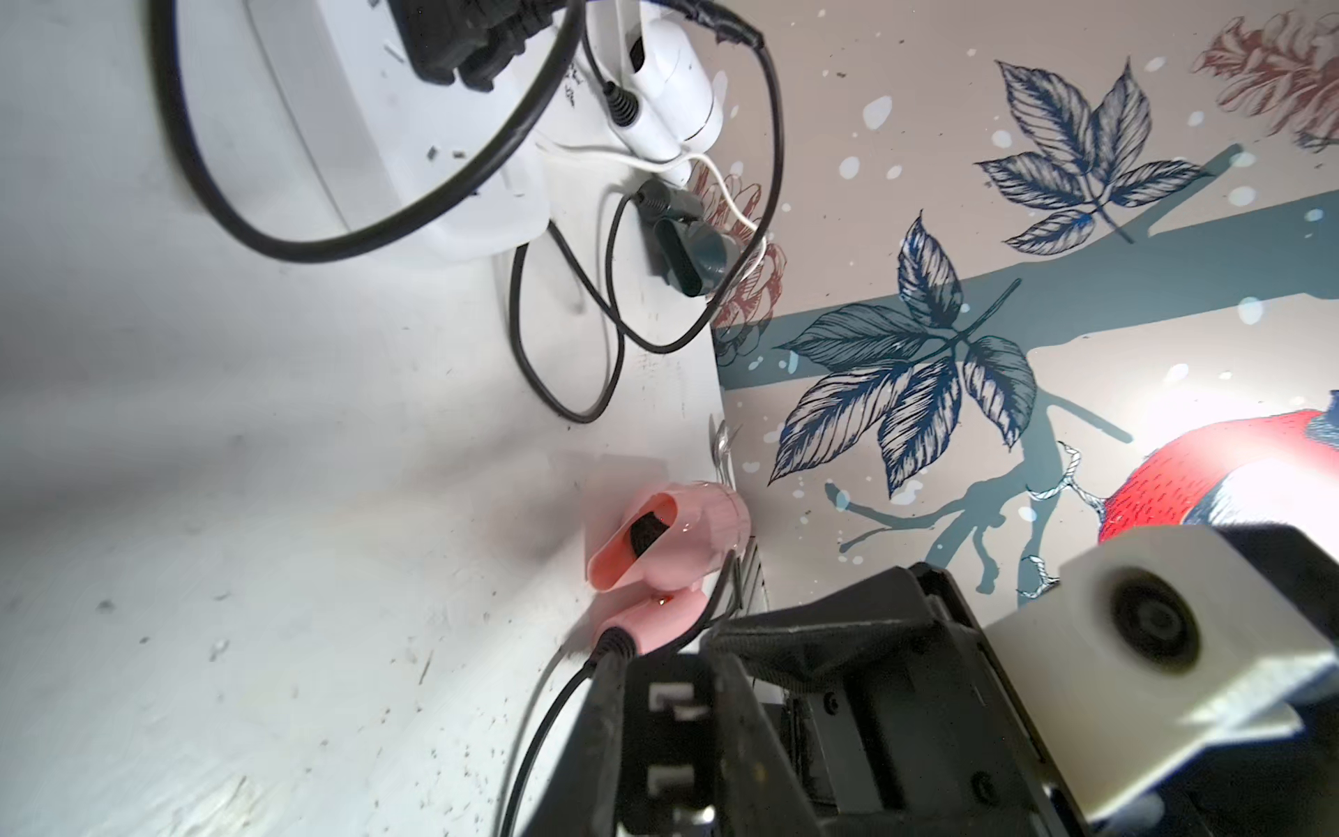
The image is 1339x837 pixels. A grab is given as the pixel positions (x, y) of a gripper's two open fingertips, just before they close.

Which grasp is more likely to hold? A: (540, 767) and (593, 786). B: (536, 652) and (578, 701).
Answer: B

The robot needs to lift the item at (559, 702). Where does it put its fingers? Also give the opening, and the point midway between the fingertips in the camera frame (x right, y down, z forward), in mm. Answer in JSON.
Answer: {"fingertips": [[510, 693], [567, 736]], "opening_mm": 54, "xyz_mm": [-59, 135, 220]}

